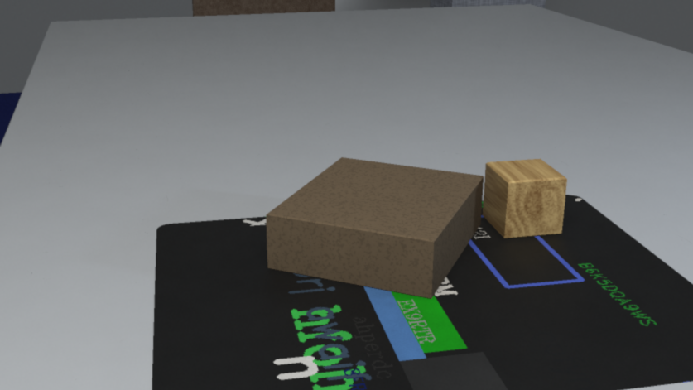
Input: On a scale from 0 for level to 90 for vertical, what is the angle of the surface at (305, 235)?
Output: 90°
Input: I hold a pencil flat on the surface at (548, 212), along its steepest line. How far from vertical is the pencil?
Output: 0°
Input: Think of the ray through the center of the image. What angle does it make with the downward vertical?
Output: 69°
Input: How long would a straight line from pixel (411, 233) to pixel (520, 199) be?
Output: 0.12 metres
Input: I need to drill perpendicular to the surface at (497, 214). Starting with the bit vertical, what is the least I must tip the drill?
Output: 90°
